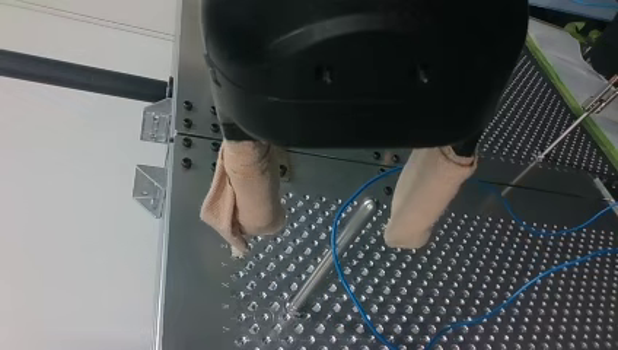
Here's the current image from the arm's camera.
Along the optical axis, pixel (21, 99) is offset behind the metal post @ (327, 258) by 13.2 cm.
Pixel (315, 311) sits 40.6 cm from the camera.
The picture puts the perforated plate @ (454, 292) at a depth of 48.1 cm.
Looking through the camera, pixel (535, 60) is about 104.0 cm away.
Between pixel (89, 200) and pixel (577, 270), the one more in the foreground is pixel (89, 200).
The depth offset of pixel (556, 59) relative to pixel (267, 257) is 68.9 cm.
